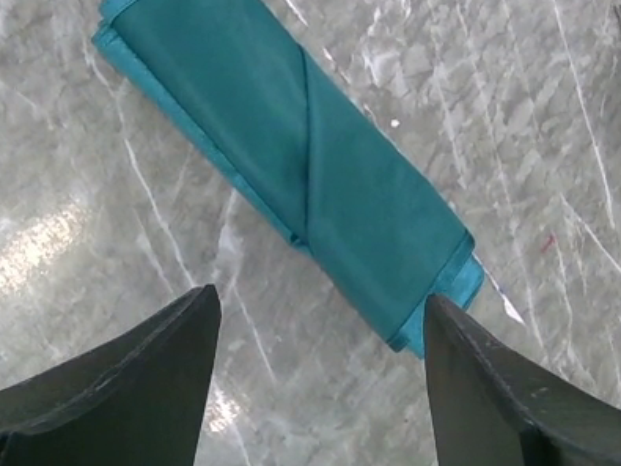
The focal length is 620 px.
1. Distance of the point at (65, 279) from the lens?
314 mm.
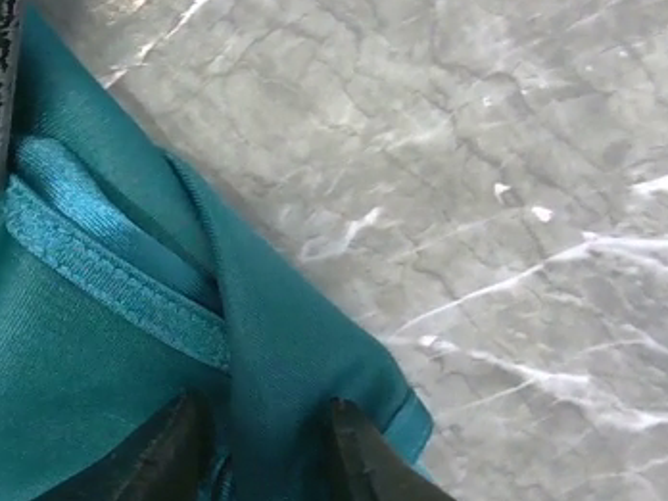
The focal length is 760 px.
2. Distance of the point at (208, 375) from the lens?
142 mm.
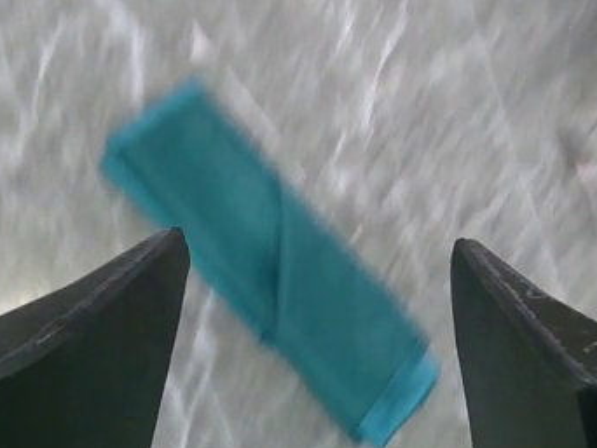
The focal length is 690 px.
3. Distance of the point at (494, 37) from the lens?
520 mm.
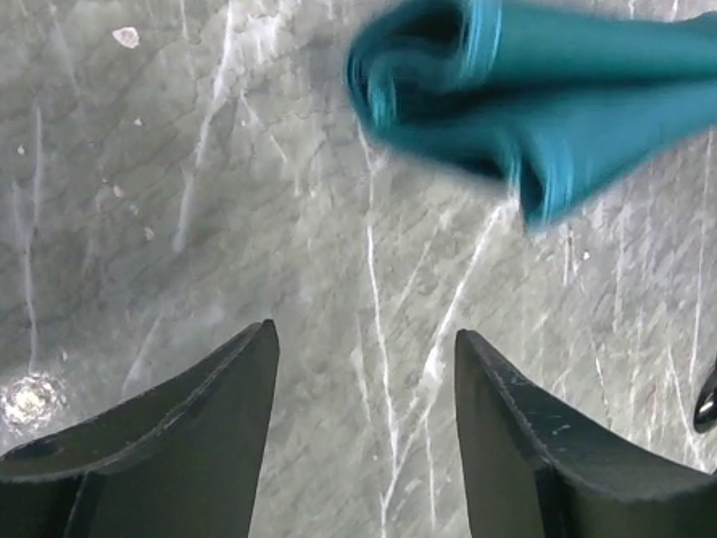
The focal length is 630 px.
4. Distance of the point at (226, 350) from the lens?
125 mm.
